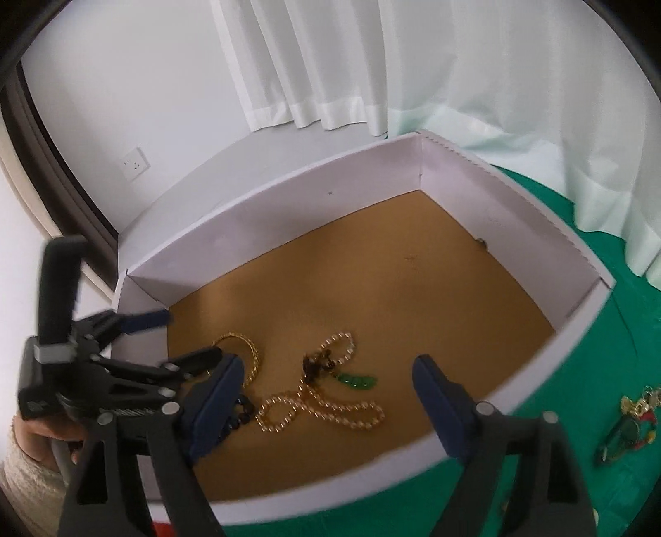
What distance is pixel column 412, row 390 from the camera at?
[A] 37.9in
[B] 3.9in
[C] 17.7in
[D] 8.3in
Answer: D
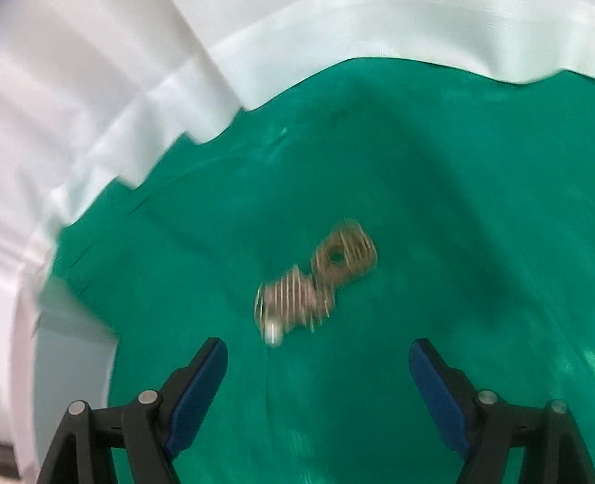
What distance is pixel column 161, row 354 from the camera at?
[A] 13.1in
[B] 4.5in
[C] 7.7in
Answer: C
